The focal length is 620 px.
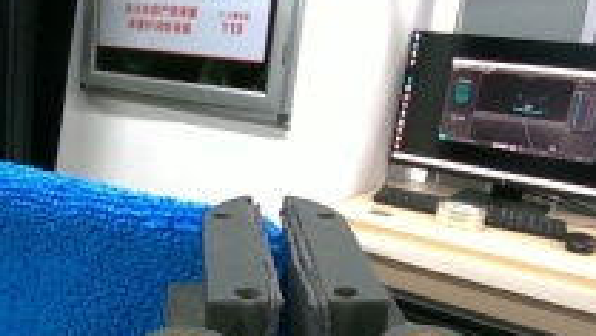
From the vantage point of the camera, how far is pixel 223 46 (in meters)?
1.45

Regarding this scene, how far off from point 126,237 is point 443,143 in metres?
1.62

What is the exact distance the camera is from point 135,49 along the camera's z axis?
5.130 ft

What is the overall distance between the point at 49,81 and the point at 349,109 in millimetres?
708

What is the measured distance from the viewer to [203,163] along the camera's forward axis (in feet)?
4.95

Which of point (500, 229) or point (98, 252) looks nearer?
point (98, 252)

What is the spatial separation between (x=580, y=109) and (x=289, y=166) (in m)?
0.70

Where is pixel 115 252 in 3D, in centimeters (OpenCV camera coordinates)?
(-4.4, 2.0, 14.5)

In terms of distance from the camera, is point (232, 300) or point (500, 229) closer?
point (232, 300)

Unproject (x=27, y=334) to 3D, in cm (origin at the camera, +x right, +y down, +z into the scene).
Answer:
(-7.2, 4.4, 15.4)

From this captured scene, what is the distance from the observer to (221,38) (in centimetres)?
145.0

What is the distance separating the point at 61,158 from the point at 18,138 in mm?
325

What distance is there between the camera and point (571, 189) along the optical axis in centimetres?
157.6

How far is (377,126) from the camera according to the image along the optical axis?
1684mm

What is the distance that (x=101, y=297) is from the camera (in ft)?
0.48

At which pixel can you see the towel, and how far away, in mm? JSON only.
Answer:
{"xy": [24, 326], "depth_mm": 154}

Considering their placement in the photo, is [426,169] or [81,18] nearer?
[81,18]

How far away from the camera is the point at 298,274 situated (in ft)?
0.30
